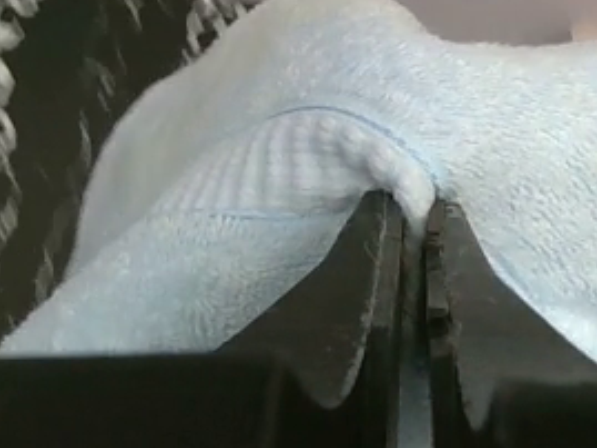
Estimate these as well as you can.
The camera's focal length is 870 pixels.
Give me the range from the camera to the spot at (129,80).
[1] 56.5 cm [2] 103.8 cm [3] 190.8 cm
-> [1] 56.5 cm
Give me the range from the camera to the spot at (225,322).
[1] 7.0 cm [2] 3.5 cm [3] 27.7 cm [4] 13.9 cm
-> [4] 13.9 cm
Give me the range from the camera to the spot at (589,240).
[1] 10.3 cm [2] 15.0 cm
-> [2] 15.0 cm
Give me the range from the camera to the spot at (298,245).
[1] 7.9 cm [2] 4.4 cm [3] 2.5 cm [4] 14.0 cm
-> [4] 14.0 cm
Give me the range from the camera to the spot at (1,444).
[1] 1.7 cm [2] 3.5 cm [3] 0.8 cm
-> [2] 3.5 cm
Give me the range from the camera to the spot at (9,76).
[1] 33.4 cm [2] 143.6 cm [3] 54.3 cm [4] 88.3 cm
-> [3] 54.3 cm
